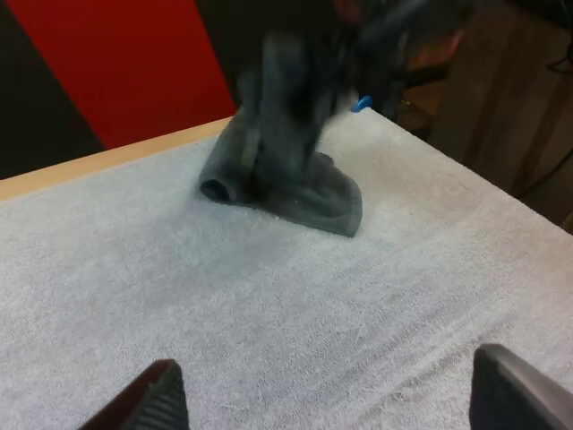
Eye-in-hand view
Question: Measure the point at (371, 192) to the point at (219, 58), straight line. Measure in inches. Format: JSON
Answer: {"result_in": 18.8}

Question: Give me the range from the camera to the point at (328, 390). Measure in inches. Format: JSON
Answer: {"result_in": 17.5}

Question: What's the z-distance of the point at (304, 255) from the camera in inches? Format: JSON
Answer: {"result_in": 22.1}

